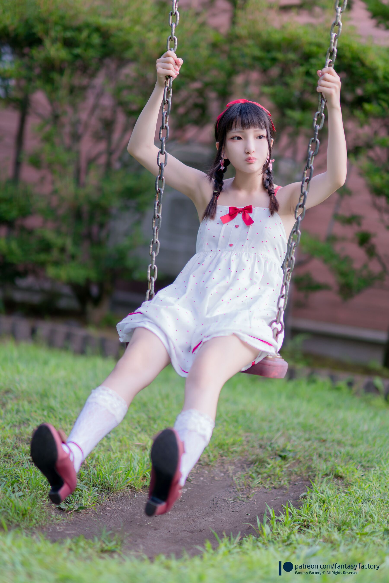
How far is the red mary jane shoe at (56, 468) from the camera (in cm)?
343.3
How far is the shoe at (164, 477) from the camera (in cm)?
345.6
